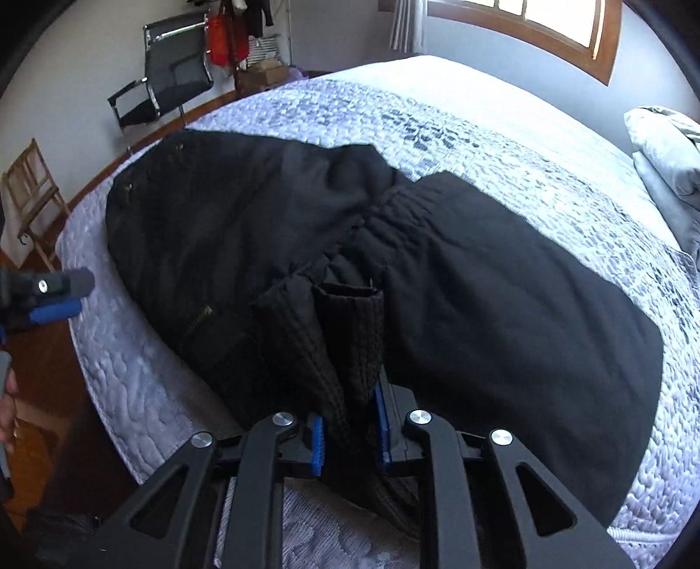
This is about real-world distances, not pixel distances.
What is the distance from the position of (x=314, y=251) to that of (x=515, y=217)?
0.14 metres

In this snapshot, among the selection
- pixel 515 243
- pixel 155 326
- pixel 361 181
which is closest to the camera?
pixel 515 243

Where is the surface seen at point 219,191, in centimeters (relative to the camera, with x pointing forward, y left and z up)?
(20.1, 11.4, 9.3)

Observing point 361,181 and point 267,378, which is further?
point 361,181

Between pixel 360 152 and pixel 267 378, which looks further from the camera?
pixel 360 152

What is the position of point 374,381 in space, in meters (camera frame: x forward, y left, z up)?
(0.094, -0.009, -0.030)

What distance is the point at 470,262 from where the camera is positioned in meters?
0.14

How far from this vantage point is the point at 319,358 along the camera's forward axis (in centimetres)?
9.0

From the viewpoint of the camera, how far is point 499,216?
16.0 cm

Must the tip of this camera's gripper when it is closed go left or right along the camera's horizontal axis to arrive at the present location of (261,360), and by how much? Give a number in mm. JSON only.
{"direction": "left", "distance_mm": 49}

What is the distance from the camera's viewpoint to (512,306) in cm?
12.3

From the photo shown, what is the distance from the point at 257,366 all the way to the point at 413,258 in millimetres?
105

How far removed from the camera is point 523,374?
0.352ft

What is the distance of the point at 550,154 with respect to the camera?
1.441ft

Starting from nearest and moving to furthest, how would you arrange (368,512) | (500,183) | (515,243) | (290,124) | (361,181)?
(368,512)
(515,243)
(361,181)
(500,183)
(290,124)

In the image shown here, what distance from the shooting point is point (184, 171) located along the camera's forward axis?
0.732ft

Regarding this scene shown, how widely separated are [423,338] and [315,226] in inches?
4.22

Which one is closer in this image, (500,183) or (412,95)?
(500,183)

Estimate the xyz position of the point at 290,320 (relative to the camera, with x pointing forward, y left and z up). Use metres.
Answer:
(0.090, 0.020, -0.007)

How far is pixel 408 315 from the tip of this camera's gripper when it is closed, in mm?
40

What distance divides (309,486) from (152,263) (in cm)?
19.9

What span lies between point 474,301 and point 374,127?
1.240 ft

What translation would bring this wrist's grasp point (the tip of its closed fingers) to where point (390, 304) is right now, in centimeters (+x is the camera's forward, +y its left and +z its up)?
(0.4, -1.9, 3.3)

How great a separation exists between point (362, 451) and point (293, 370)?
0.04m

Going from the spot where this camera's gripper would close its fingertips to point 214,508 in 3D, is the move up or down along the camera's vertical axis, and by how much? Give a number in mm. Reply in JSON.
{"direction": "down", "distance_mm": 20}

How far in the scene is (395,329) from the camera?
0.13m

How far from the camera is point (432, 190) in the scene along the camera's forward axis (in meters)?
0.17
